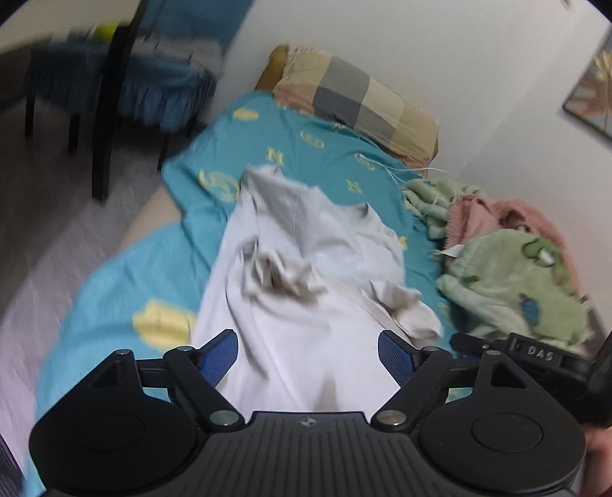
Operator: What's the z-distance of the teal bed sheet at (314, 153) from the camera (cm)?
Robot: About 67.7 centimeters.
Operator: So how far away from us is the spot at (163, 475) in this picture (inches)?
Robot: I'd say 1.4 inches.
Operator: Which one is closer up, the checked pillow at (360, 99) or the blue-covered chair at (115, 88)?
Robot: The blue-covered chair, it seems.
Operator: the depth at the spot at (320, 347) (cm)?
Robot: Depth: 28.2 centimeters.
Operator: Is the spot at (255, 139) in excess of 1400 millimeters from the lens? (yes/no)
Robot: no
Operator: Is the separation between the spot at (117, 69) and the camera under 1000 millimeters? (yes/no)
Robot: yes
